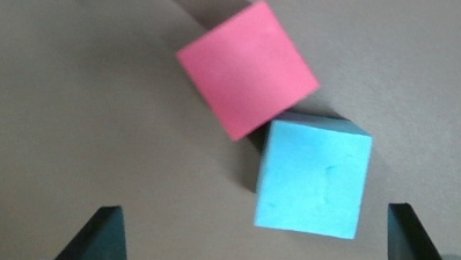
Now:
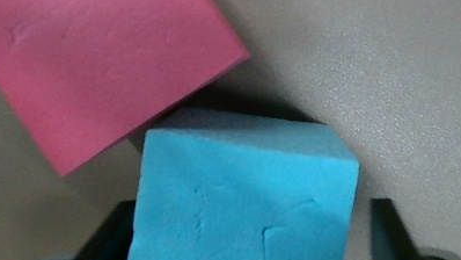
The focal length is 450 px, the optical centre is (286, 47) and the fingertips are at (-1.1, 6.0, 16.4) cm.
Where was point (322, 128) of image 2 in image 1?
[349, 122]
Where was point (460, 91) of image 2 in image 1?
[426, 103]
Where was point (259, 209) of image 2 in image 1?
[324, 158]
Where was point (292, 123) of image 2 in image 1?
[333, 119]
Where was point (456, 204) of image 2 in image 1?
[424, 168]
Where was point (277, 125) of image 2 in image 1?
[325, 120]
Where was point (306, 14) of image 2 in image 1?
[340, 58]
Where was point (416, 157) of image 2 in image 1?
[401, 140]
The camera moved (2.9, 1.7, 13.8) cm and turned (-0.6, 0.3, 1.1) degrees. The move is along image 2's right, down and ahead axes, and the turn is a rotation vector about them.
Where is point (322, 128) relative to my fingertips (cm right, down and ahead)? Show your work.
Same point in image 1: (349, 122)
Lens distortion: small
With the camera's turn undone = (349, 122) rotated by (0.6, -0.3, -1.1) degrees = (348, 116)
Parallax in x = 348 - 322 = 26 px
Pixels from centre = 348 - 286 = 62 px
Depth = (focal length * move right - pixels from centre * move ahead) / parallax = (450 * 2.9 - 62 * 13.8) / 26 = (1305 - 855.6) / 26 = 449.4 / 26 = 17.3 cm
Right of the camera = (x - centre x) * depth / focal length = (322 - 286) * 17.3 / 450 = 1.4 cm
Down from the camera = (y - centre y) * depth / focal length = (128 - 47) * 17.3 / 450 = 3.1 cm
From the fingertips = (right, down, depth) - fingertips = (1.4, 3.1, 17.3) - (-1.1, 6.0, 16.4) = (2.5, -2.9, 0.9) cm
Is that point where the fingertips would close? no
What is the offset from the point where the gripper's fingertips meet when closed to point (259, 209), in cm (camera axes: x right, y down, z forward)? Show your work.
Same point in image 1: (324, 158)
Lens distortion: small
With the camera's turn undone = (324, 158) rotated by (0.6, -0.3, -1.1) degrees = (324, 152)
Parallax in x = 324 - 259 = 65 px
Pixels from centre = 324 - 286 = 38 px
Depth = (focal length * move right - pixels from centre * move ahead) / parallax = (450 * 2.9 - 38 * 13.8) / 65 = (1305 - 524.4) / 65 = 780.6 / 65 = 12.0 cm
Right of the camera = (x - centre x) * depth / focal length = (259 - 286) * 12.0 / 450 = -0.7 cm
Down from the camera = (y - centre y) * depth / focal length = (209 - 47) * 12.0 / 450 = 4.3 cm
From the fingertips = (right, down, depth) - fingertips = (-0.7, 4.3, 12.0) - (-1.1, 6.0, 16.4) = (0.4, -1.7, -4.4) cm
Is that point where the fingertips would close? no
